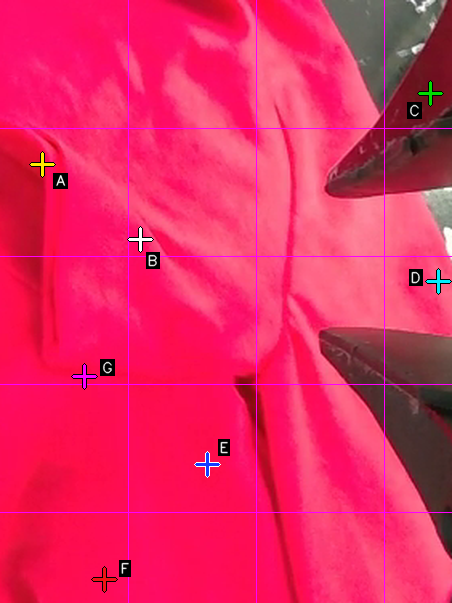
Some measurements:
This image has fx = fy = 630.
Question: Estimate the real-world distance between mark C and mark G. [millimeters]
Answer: 139 mm.

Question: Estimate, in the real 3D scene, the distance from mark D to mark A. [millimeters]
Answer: 148 mm.

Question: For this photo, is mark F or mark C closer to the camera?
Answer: Mark C.

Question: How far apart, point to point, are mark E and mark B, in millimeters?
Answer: 72 mm.

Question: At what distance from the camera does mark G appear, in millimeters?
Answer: 190 mm.

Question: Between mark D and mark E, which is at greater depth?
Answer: Mark D.

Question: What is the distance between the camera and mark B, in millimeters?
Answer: 199 mm.

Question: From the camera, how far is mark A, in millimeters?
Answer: 201 mm.

